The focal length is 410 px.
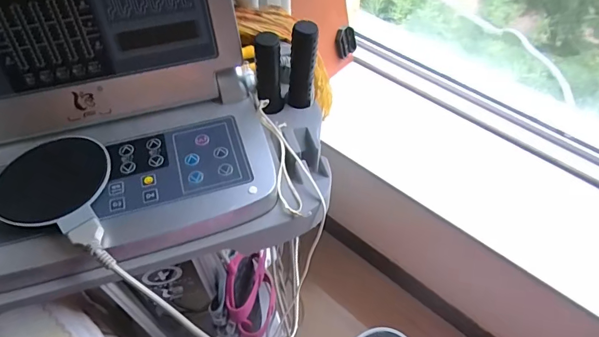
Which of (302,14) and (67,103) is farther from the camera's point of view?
(302,14)

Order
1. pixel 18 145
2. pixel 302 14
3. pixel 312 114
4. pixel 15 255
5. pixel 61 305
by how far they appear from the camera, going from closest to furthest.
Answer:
pixel 15 255 < pixel 18 145 < pixel 312 114 < pixel 61 305 < pixel 302 14

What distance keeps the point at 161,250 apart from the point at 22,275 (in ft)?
0.40

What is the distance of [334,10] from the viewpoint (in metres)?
0.93

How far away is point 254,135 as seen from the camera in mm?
448

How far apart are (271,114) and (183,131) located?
0.11 meters

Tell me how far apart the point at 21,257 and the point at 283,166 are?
0.26 m

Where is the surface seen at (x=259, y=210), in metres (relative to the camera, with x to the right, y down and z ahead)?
(-0.041, 0.044, 0.420)

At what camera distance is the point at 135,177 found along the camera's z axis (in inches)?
16.39

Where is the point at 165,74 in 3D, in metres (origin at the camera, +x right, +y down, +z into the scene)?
(-0.146, -0.103, 0.445)

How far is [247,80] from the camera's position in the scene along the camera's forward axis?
0.49 m

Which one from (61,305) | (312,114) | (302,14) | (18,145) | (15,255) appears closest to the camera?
(15,255)

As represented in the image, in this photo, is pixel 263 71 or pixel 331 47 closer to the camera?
pixel 263 71

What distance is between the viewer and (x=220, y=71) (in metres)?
0.46

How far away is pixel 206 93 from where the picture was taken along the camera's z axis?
0.47 metres

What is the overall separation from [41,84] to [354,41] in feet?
2.54

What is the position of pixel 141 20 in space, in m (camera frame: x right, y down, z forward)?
(-0.160, -0.150, 0.413)

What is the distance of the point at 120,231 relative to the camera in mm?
386

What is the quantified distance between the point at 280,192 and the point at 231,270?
26.2 cm

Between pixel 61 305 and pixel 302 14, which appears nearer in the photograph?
pixel 61 305

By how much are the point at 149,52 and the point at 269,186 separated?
0.629 ft

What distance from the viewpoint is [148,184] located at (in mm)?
411

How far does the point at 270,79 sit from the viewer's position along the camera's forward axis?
466 millimetres
